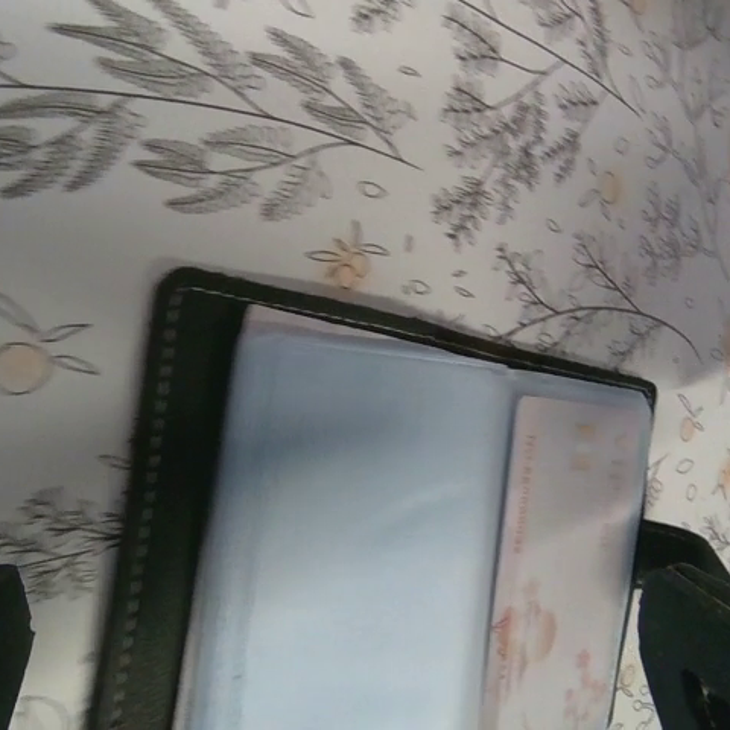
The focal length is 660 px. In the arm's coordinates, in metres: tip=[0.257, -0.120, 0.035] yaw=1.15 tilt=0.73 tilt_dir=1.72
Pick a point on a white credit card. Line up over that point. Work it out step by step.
White credit card: pixel (577, 467)
Where the gripper would land: (237, 546)
Offset right in the picture ≈ 0.091 m
Offset up in the picture ≈ 0.002 m
Picture right, in the arm's axes = (cos(yaw), sin(yaw)) = (cos(1.15), sin(1.15)) = (0.408, 0.913)
Picture up, in the arm's axes = (-sin(yaw), cos(yaw)) = (-0.913, 0.408)
Move = offset right × picture right + offset up × picture up = 0.091 × (0.408, 0.913) + 0.002 × (-0.913, 0.408) = (0.035, 0.084) m
New position = tip + move = (0.257, -0.120) + (0.035, 0.084) = (0.292, -0.036) m
Distance to move = √(0.035² + 0.084²) = 0.091 m
Already lined up (within 0.02 m)? 0.091 ≥ 0.02, so no
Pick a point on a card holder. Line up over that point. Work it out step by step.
Card holder: pixel (204, 300)
Where the gripper would land: (237, 546)
Offset right in the picture ≈ -0.005 m
Offset up in the picture ≈ 0.044 m
Picture right, in the arm's axes = (cos(yaw), sin(yaw)) = (cos(1.15), sin(1.15)) = (0.408, 0.913)
Picture up, in the arm's axes = (-sin(yaw), cos(yaw)) = (-0.913, 0.408)
Move = offset right × picture right + offset up × picture up = -0.005 × (0.408, 0.913) + 0.044 × (-0.913, 0.408) = (-0.042, 0.013) m
New position = tip + move = (0.257, -0.120) + (-0.042, 0.013) = (0.215, -0.107) m
Distance to move = √((-0.042)² + 0.013²) = 0.044 m
Already lined up (within 0.02 m)? 0.044 ≥ 0.02, so no
